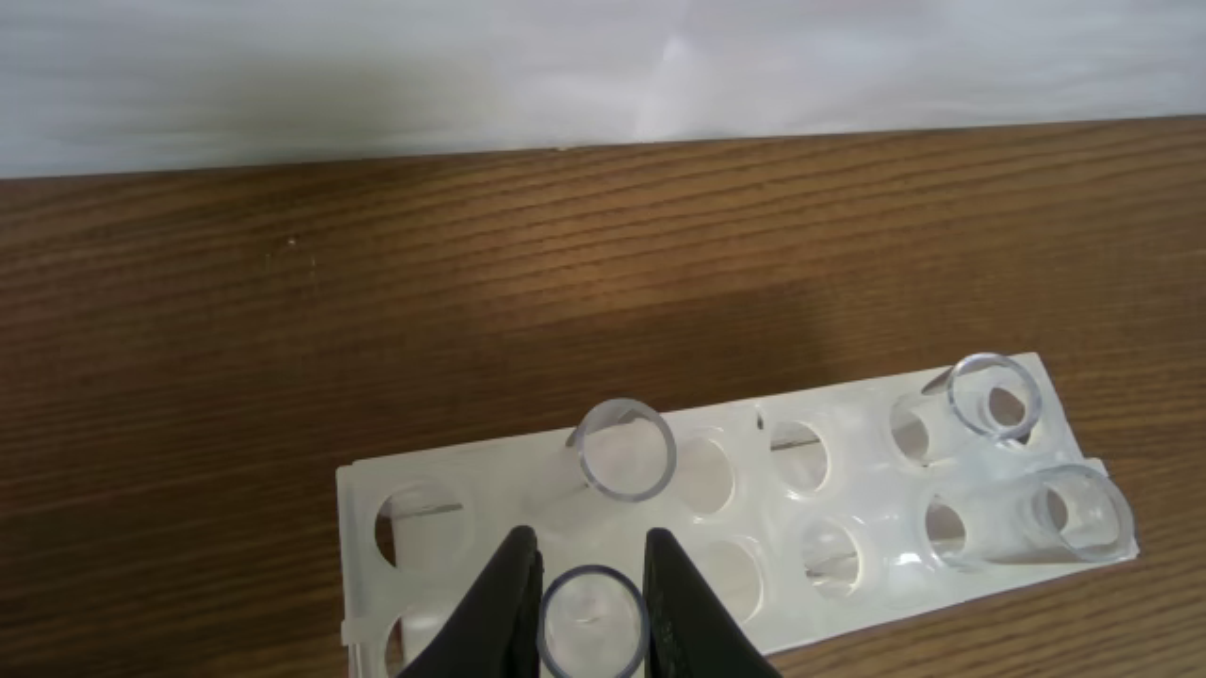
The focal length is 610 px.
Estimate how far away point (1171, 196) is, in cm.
32.8
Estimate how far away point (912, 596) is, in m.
0.14
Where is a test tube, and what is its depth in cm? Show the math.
Position in the image: (1048, 516)
Edges: (927, 521), (1128, 511)
Size in the image = sqrt((1128 - 927)^2 + (521 - 511)^2) = 201 px
Real size: about 4.5 cm
Distance from the camera = focal length * real size / size in the image = 610 * 4.5 / 201 = 13.7 cm
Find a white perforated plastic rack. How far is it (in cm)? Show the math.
Position in the image: (856, 520)
Edges: (345, 591), (1102, 471)
Size in the image = sqrt((1102 - 345)^2 + (591 - 471)^2) = 766 px
Real size: about 17.2 cm
Distance from the camera = focal length * real size / size in the image = 610 * 17.2 / 766 = 13.7 cm
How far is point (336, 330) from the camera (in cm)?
22.5
